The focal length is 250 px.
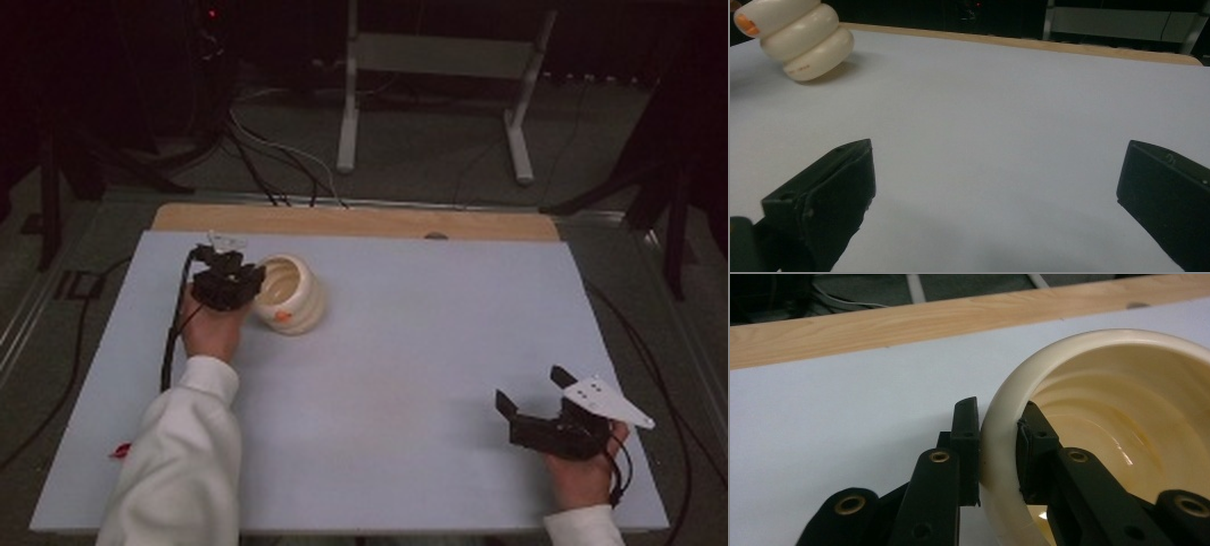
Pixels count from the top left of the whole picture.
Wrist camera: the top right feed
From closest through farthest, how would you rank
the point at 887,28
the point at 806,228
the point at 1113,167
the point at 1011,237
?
the point at 806,228 → the point at 1011,237 → the point at 1113,167 → the point at 887,28

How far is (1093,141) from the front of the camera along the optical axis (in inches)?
8.74

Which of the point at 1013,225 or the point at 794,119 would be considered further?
the point at 794,119

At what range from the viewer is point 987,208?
0.576 feet

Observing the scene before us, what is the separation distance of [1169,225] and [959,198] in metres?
0.13

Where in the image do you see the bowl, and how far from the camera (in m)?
(802, 35), 0.308 m

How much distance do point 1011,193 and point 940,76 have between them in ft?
0.69

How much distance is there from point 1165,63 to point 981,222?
34.1 cm

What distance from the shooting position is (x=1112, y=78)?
1.014ft

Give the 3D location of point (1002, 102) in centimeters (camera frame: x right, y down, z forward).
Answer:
(3.6, -3.7, 28.0)

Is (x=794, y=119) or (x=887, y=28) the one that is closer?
(x=794, y=119)

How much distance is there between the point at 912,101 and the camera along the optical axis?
292mm

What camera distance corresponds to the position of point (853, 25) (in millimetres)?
629

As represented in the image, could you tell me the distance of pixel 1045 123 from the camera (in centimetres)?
24.6

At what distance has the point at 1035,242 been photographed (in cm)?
15.4

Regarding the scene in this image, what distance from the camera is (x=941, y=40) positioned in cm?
45.0

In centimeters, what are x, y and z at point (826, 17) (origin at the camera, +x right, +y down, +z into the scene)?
(-19.3, -15.9, 33.3)

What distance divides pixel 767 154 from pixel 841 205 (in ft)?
0.74
